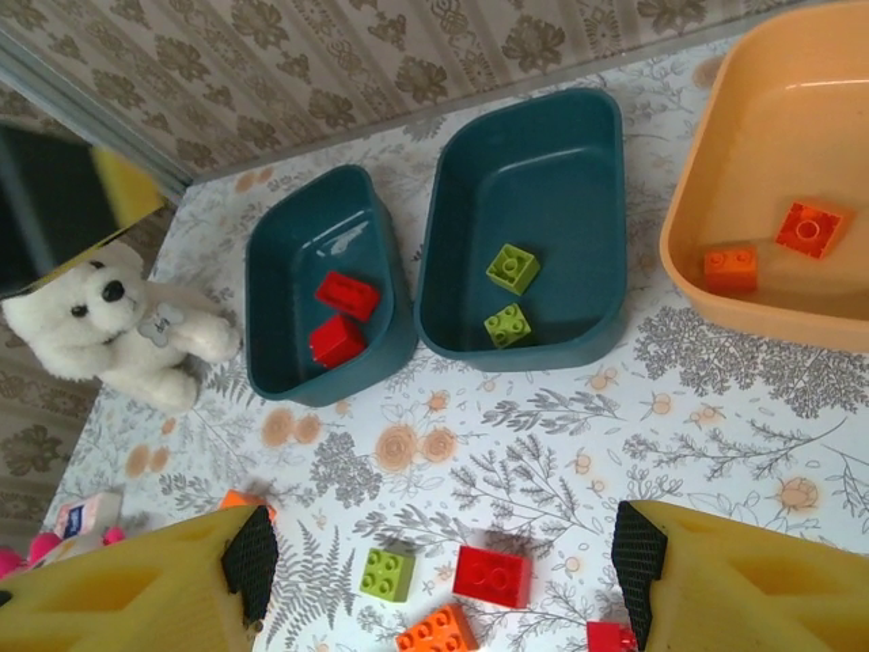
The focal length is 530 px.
Camera's view: is leftward or rightward the way to push the green brick at x=387, y=571 so it ends up touching the bumpy orange lego at x=812, y=227?
rightward

If the bumpy orange lego at x=812, y=227 were spun around to face directly toward the green brick at x=387, y=571, which side of the picture would it be facing, left or right?
left

Looking from the bottom of the picture upward, is the bumpy orange lego at x=812, y=227 seen later than the green brick at x=387, y=571?
yes

